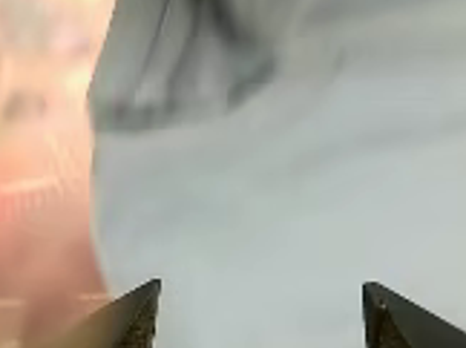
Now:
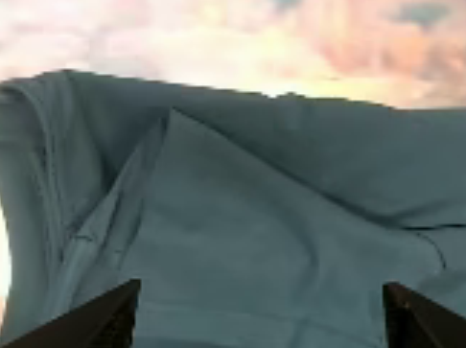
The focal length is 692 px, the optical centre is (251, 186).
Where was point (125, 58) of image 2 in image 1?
out of view
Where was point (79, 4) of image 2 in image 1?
out of view
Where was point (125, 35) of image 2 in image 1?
out of view
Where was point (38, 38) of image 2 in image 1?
out of view
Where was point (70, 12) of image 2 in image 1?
out of view
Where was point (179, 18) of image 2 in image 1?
out of view
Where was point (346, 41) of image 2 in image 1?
out of view
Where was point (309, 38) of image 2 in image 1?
out of view
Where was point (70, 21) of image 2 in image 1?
out of view
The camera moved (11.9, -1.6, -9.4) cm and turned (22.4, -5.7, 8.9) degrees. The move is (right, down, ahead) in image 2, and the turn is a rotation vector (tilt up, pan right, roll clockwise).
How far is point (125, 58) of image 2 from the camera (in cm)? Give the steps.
Same point in image 1: out of view, so can't triangulate
Estimated depth ≈ 36.9 cm
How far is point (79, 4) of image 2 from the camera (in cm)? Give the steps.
Same point in image 1: out of view, so can't triangulate
Estimated depth ≈ 35.9 cm
